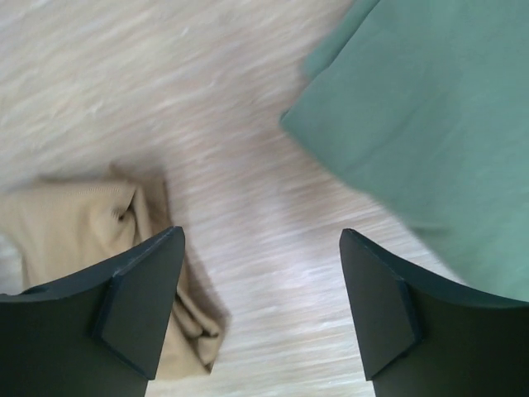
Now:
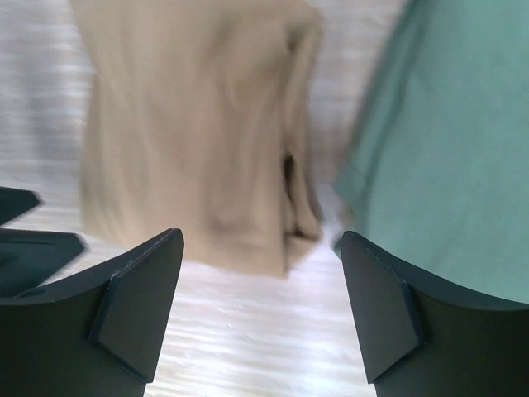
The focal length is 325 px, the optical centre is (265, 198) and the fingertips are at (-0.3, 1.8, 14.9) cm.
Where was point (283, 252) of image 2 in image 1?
[195, 354]
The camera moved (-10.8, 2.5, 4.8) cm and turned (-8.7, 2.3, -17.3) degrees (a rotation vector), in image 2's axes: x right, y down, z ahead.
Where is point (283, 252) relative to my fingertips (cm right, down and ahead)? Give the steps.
Match in image 1: (195, 354)
Lens distortion: small
Without the rotation = (195, 354) rotated by (8.7, -2.3, 17.3) degrees = (151, 271)
Disparity in x = 151 - 283 = -132 px
Pixels from centre = 151 - 265 = -114 px
Depth = (focal length · move right - pixels from centre · move ahead) / disparity = (325 · (-10.8) - (-114) · 4.8) / (-132) = (-3510 - (-547.2)) / (-132) = -2962.8 / (-132) = 22.4 cm
Right of the camera = (x - centre x) · depth / focal length = (283 - 265) · 22.4 / 325 = 1.2 cm
Down from the camera = (y - centre y) · depth / focal length = (252 - 198) · 22.4 / 325 = 3.7 cm
From the fingertips = (right, down, depth) - fingertips = (1.2, 3.7, 22.4) - (-0.3, 1.8, 14.9) = (1.5, 1.9, 7.5) cm
Between the fingers? no
